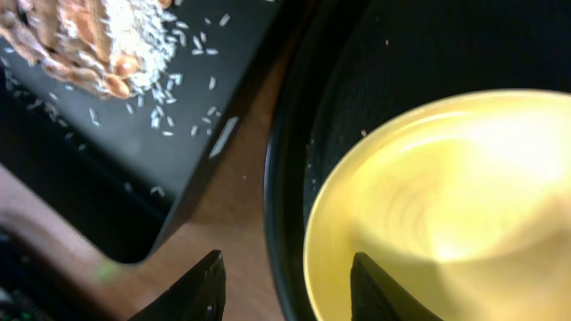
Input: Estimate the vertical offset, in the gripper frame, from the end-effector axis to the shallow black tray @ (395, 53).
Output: Up by 60 mm.
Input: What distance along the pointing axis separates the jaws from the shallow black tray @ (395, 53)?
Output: 71 mm.
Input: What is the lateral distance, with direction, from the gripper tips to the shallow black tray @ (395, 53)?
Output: Right by 52 mm.
